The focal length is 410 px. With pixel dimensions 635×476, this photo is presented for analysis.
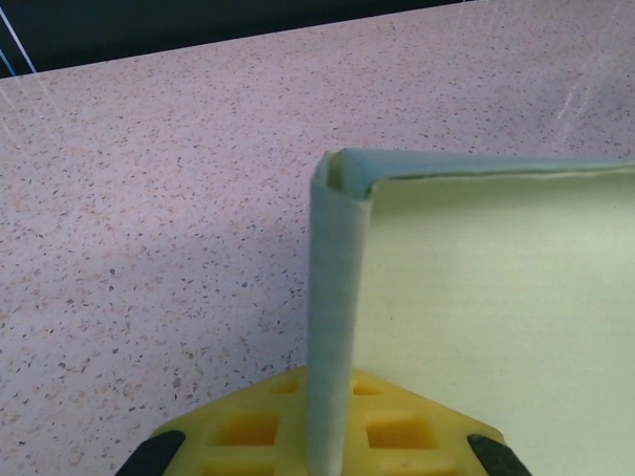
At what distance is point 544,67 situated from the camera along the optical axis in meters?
0.39

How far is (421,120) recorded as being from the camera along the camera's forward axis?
13.24 inches

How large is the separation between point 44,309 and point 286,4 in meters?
0.39

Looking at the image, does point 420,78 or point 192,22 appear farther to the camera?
point 192,22

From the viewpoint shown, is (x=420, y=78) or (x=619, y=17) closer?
(x=420, y=78)

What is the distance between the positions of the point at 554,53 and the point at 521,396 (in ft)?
1.40

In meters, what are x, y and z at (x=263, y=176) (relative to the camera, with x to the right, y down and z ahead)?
(-0.039, -0.044, 0.293)

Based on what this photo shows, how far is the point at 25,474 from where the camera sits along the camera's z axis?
0.17 meters

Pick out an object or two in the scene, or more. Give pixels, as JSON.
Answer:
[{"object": "paper box", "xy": [497, 302]}]

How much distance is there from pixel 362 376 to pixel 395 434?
0.01 metres

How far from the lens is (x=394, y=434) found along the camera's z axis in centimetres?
7.1

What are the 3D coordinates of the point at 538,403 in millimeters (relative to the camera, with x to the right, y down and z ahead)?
(57, 43, 104)

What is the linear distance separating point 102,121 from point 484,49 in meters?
0.37

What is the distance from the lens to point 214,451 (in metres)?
0.06

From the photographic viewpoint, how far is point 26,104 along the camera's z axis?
0.35 m

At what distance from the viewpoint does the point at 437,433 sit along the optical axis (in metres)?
0.06

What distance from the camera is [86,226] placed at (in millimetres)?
263

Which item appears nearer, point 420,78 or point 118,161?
point 118,161
